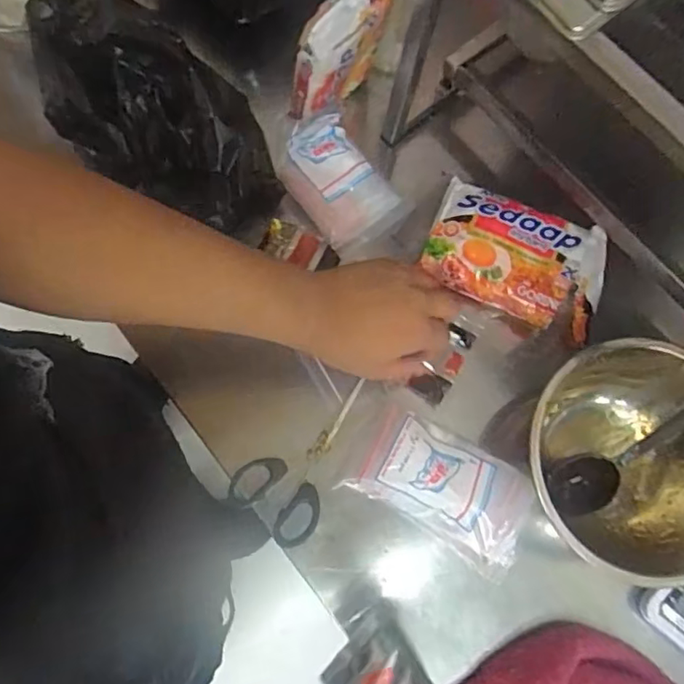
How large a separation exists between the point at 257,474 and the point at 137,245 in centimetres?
21.9

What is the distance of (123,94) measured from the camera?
0.454 metres

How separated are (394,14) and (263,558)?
1.125 metres

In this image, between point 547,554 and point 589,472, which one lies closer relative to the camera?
point 589,472

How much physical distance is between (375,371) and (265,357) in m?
0.175

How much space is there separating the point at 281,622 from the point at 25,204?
119.0 centimetres

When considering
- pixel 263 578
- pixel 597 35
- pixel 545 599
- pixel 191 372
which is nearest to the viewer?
pixel 597 35

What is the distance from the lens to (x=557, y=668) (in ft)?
1.346

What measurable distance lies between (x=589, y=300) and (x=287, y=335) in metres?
0.276

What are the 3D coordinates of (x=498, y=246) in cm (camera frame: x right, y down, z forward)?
(13.3, -8.2, 49.3)

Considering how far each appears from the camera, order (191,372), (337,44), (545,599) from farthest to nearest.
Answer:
1. (191,372)
2. (545,599)
3. (337,44)

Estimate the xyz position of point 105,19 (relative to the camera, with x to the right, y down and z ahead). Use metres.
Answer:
(-0.184, -0.250, 0.445)

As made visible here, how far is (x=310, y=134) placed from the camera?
50.9 centimetres

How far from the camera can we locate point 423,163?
63.6cm

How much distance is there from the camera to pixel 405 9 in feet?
1.568

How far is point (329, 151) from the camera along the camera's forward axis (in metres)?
0.511

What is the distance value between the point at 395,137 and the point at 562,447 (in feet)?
1.060

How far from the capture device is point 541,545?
0.517 meters

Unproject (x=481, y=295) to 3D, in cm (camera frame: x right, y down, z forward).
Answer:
(12.2, -4.0, 50.4)

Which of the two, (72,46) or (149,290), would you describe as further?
(72,46)

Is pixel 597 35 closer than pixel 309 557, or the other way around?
pixel 597 35

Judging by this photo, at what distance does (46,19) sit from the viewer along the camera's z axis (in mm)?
452

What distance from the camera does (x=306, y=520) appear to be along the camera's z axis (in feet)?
1.492
